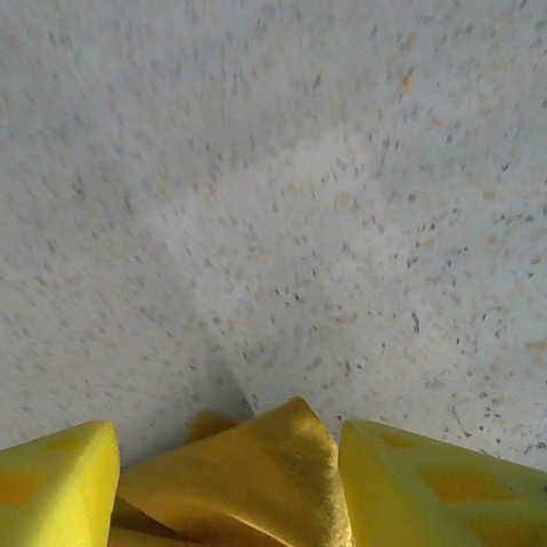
1. What is the current distance between the fingertips and the t-shirt at <254, 480>, in m? A rough figure will do.
0.06 m
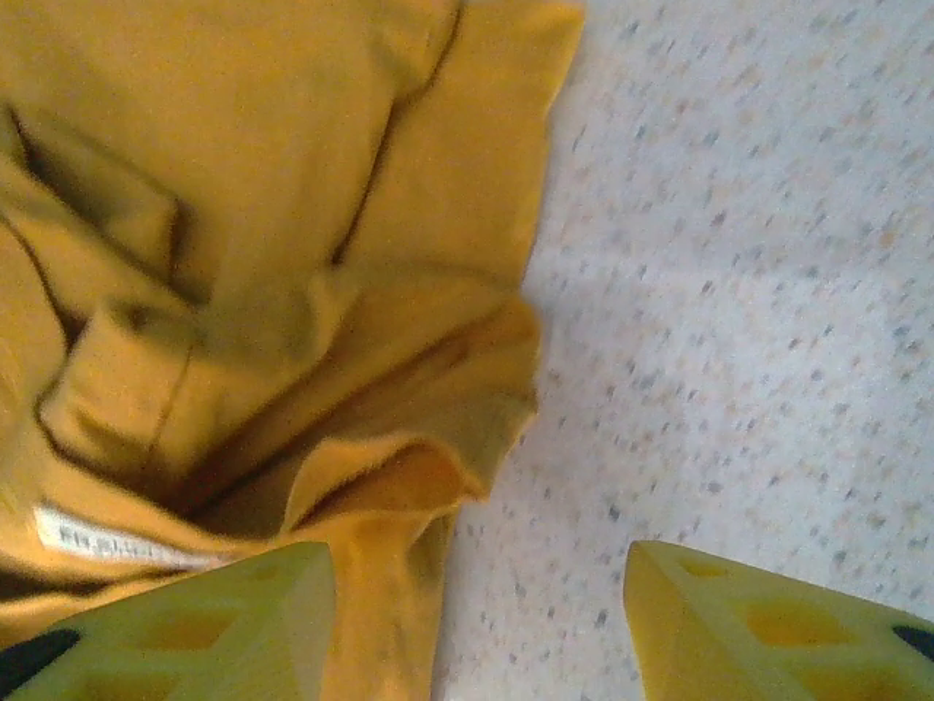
2. What is the current distance between the fingertips and the white label at <124, 544>, in m? A rough figure will do.
0.09 m
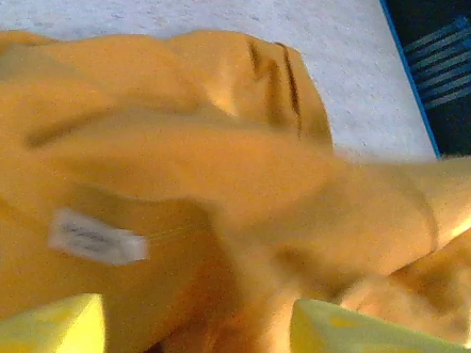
3. What is the current distance between the fingertips and the white neck label, in m? A rough figure will do.
0.12 m
